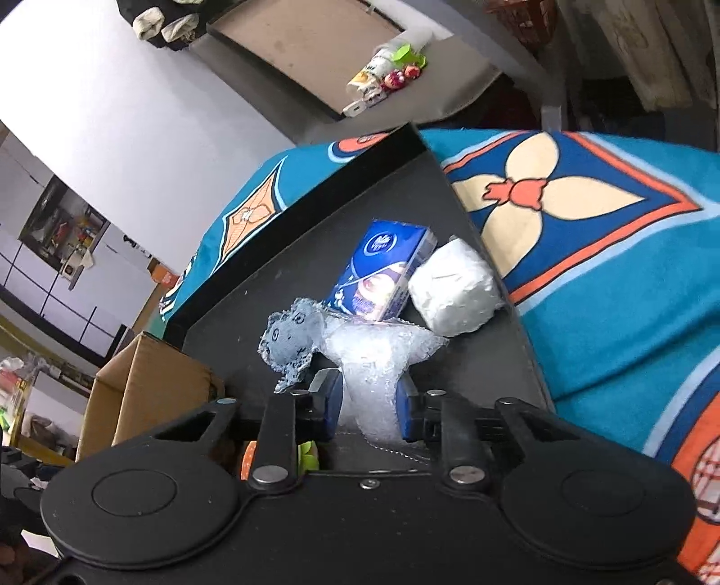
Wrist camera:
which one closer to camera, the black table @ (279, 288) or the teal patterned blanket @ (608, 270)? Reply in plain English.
From the camera's viewpoint, the closer of the black table @ (279, 288) and the teal patterned blanket @ (608, 270) is the teal patterned blanket.
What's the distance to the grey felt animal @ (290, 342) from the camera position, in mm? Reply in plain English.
The camera sees the grey felt animal @ (290, 342) at a depth of 226 mm.
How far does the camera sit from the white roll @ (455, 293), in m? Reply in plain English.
From the lens, the white roll @ (455, 293) is about 0.153 m away.
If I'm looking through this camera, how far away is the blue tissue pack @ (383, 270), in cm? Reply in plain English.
The blue tissue pack @ (383, 270) lies at roughly 19.8 cm from the camera.
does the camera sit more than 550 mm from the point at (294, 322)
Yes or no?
No.
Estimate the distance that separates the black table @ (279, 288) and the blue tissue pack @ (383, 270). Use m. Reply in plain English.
Going straight from the black table @ (279, 288) to the blue tissue pack @ (383, 270) covers 0.140 m.
